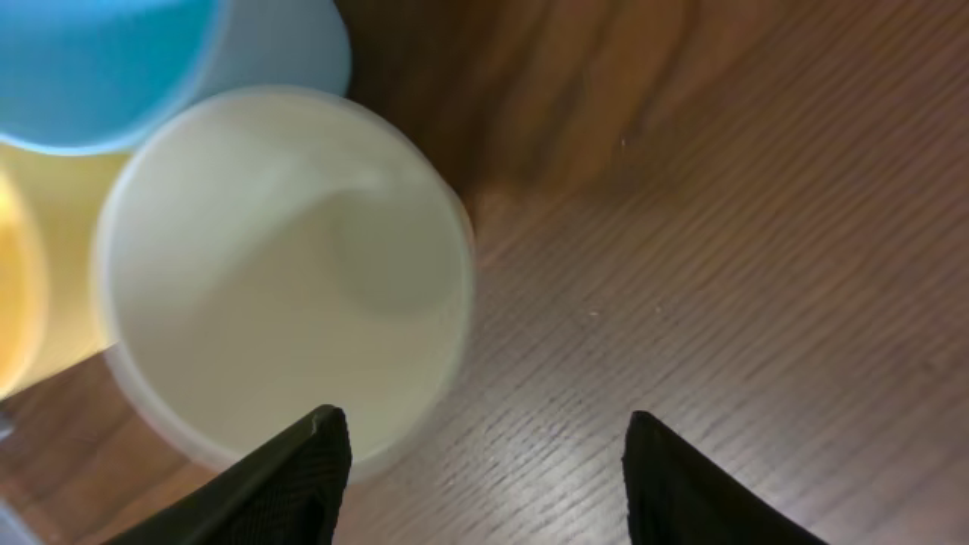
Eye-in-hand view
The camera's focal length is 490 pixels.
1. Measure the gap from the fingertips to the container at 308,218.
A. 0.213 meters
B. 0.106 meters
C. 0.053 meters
B. 0.106 meters
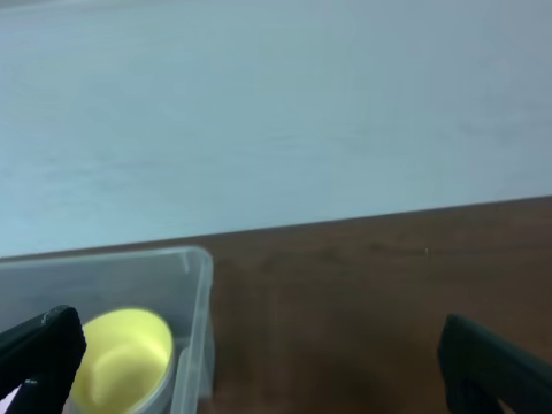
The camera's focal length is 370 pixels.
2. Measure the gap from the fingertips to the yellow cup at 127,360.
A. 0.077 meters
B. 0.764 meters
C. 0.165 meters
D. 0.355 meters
D. 0.355 meters
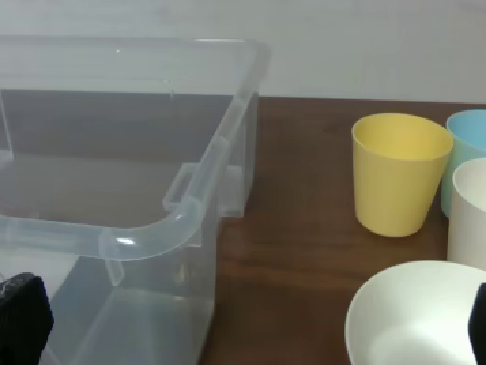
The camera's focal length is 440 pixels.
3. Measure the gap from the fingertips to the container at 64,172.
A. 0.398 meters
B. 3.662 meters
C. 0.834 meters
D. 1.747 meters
A. 0.398 meters
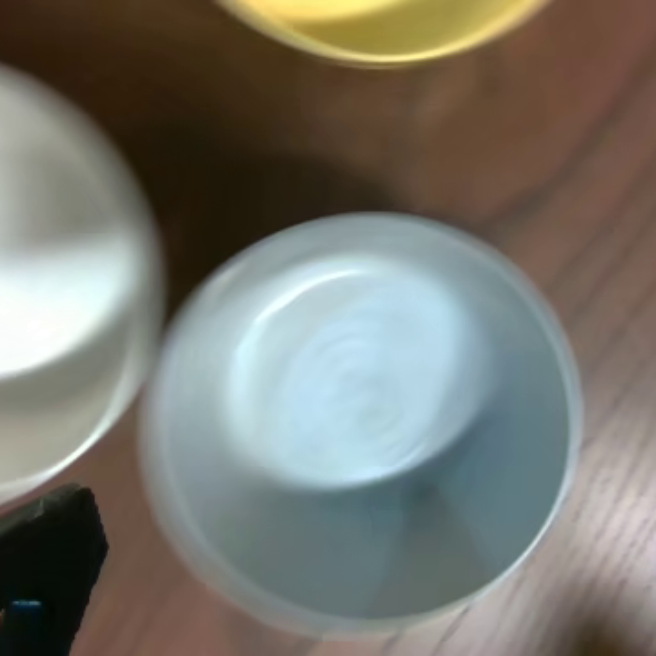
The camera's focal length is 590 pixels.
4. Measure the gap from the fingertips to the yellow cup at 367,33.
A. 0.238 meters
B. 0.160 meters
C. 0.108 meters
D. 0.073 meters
B. 0.160 meters
